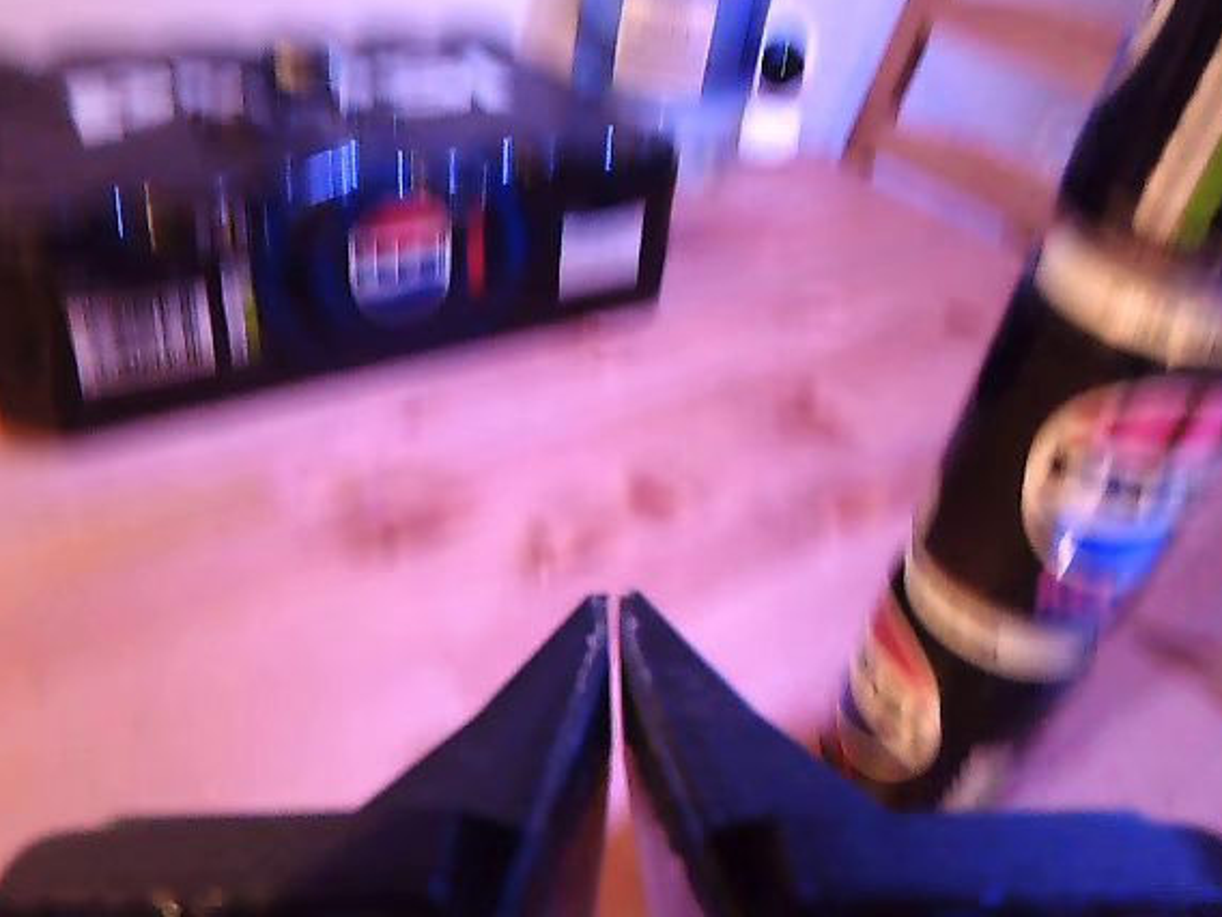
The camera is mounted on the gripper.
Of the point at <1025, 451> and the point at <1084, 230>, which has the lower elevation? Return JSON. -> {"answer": "point at <1025, 451>"}
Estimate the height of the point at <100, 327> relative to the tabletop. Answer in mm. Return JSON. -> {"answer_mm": 66}
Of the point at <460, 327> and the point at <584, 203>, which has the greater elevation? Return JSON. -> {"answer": "point at <584, 203>"}
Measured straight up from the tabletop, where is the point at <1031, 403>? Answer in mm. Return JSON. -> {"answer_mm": 191}
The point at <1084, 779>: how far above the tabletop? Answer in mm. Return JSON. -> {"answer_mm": 0}
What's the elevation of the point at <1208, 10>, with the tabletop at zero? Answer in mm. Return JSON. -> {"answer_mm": 286}
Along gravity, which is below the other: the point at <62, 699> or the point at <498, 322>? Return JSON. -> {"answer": "point at <62, 699>"}
